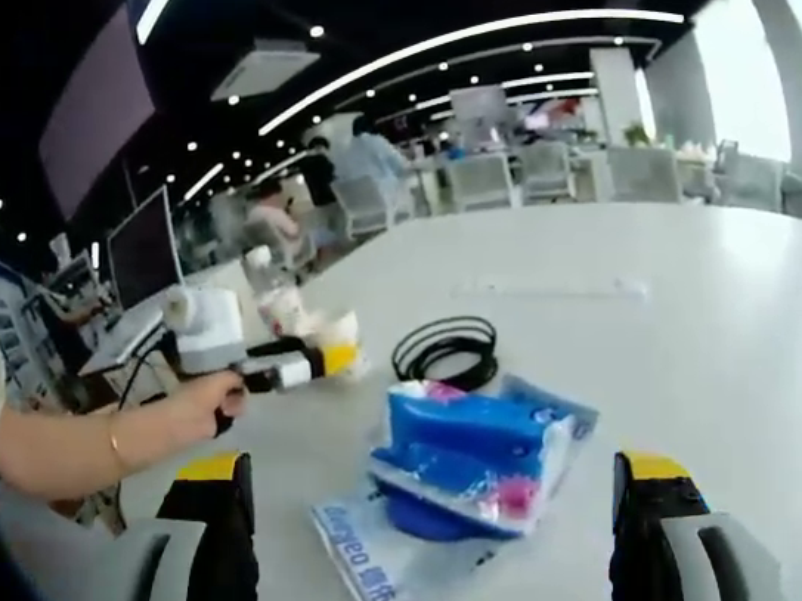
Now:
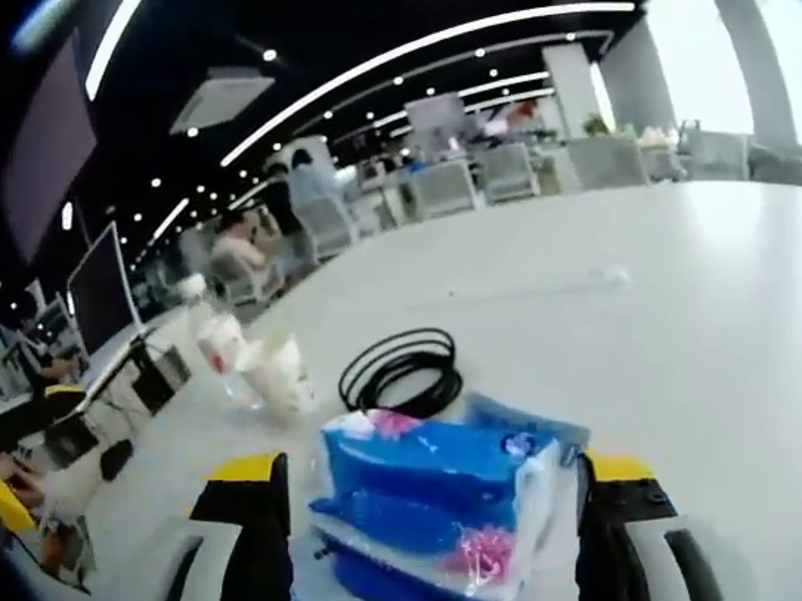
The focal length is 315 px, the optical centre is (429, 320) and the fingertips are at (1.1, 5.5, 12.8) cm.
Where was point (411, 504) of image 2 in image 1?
[456, 454]
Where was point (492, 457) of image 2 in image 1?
[524, 421]
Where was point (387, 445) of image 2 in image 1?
[439, 407]
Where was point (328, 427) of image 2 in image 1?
[392, 389]
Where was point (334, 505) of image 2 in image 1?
[391, 454]
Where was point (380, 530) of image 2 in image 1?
[429, 475]
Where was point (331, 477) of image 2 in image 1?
[391, 430]
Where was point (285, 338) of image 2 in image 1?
[345, 312]
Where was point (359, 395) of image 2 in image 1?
[408, 367]
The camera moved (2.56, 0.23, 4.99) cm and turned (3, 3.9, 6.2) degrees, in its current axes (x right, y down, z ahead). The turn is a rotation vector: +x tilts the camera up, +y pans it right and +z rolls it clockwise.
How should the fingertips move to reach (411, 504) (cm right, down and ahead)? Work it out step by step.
In image 1: (456, 454)
Lens distortion: too large to triangulate
Depth ~ 14.5 cm
Right of the camera ~ -1.0 cm
Down from the camera ~ 9.7 cm
Offset = (right, down, depth) - fingertips = (-1.0, 9.7, 14.5) - (1.1, 5.5, 12.8) = (-2.1, 4.2, 1.7) cm
Between the fingers? no
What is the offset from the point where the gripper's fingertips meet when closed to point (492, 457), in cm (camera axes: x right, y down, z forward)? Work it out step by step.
In image 1: (524, 421)
Lens distortion: too large to triangulate
Depth ~ 14.4 cm
Right of the camera ~ 3.1 cm
Down from the camera ~ 6.8 cm
Offset = (right, down, depth) - fingertips = (3.1, 6.8, 14.4) - (1.1, 5.5, 12.8) = (2.0, 1.3, 1.6) cm
Between the fingers? no
